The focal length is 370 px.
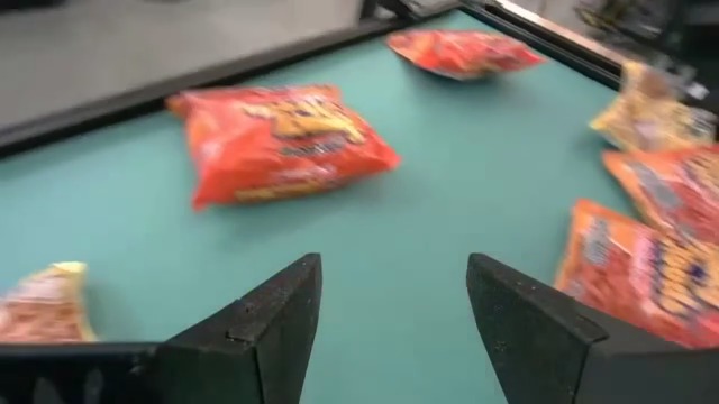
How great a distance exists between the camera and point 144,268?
215 mm

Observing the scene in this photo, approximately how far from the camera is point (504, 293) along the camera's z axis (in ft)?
0.272

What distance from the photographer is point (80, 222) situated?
226 millimetres

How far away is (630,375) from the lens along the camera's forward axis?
49mm

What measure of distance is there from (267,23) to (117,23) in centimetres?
87.8

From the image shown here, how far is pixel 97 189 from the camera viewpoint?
9.61 inches

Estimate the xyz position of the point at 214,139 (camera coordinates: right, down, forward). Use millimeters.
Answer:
(-99, -44, 242)

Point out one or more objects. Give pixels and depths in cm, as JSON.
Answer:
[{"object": "red packet", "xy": [281, 141], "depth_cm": 25.2}]

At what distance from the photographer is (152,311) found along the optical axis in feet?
0.655

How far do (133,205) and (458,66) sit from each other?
33.2cm

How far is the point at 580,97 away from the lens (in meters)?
0.470

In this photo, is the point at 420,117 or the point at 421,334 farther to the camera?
the point at 420,117

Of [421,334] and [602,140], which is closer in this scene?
[421,334]

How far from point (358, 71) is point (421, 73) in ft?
0.257

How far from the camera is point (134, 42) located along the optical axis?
200.2 centimetres

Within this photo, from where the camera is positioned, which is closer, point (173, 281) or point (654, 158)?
point (173, 281)

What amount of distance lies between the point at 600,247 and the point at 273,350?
26.4cm

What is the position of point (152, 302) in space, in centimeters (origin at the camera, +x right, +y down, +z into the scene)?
(-11.8, 5.4, 20.3)
